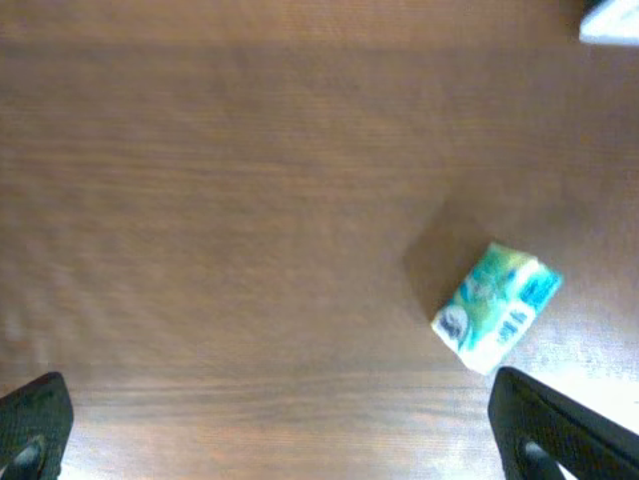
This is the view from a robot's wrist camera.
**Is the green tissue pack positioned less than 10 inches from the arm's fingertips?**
yes

